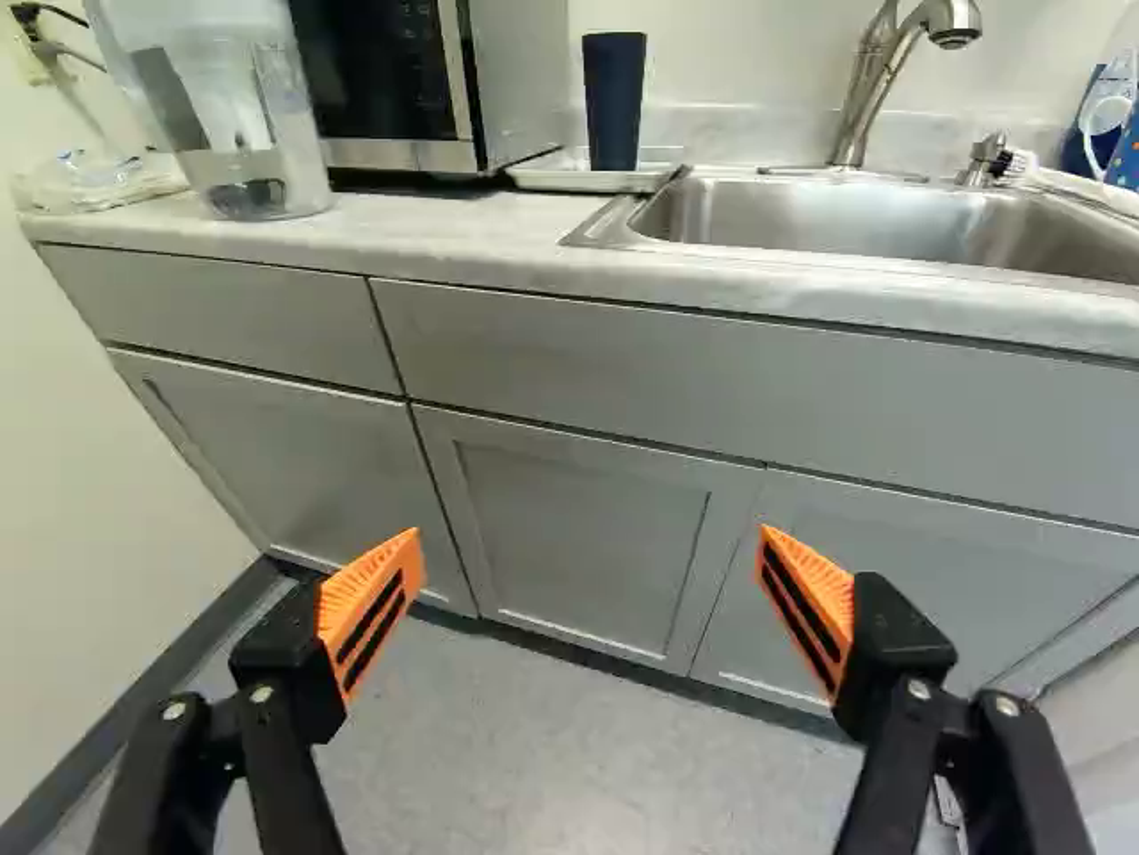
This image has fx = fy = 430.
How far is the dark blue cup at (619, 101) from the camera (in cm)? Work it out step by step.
True span ~ 8.0 cm
Edges: (584, 101), (641, 101)
Span in pixels = 641 - 584 = 57 px
Depth = focal length * true span / span in pixels = 430 * 8.0 / 57 = 60.4 cm
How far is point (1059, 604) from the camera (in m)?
0.47
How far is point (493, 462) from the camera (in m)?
0.58
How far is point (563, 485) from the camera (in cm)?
57.6
